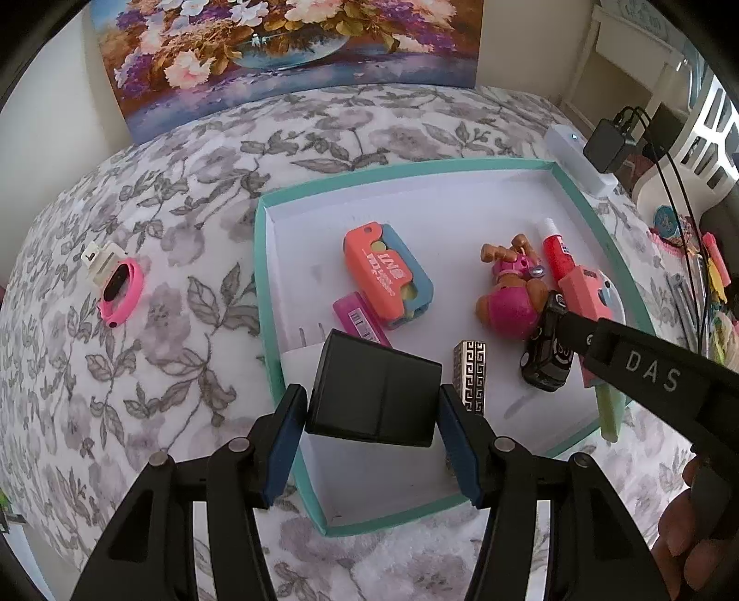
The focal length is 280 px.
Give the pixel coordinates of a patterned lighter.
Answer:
[470,375]

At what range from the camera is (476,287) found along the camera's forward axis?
195mm

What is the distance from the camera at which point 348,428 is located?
0.314 ft

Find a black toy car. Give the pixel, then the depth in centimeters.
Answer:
(547, 356), 14.8 centimeters

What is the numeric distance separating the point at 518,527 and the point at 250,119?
447 millimetres

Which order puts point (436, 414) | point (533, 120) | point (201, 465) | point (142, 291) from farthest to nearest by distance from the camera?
point (533, 120), point (142, 291), point (436, 414), point (201, 465)

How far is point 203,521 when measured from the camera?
5.39 inches

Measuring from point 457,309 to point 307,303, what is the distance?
0.104 m

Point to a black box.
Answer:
[374,393]

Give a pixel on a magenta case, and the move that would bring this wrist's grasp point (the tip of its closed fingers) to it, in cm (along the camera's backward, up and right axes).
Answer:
[360, 318], offset (-4.5, 3.4, -0.4)

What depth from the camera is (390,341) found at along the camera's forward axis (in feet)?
0.595

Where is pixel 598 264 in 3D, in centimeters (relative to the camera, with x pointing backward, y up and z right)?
(-20.4, 5.1, 22.3)

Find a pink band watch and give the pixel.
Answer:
(120, 293)

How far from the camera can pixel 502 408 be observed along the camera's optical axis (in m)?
0.165

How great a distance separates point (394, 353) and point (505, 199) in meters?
0.208

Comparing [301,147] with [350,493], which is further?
[301,147]

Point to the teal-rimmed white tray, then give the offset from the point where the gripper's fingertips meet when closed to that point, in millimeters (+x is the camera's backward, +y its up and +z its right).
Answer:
(264, 258), offset (-49, 75, -70)

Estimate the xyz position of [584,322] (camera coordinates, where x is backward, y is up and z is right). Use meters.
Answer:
(-0.114, -0.003, 0.111)

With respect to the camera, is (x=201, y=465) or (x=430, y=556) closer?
(x=201, y=465)

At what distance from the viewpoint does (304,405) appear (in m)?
0.104

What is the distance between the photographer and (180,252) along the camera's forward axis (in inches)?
8.44

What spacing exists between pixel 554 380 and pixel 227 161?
0.370 metres

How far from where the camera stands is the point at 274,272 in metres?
0.199
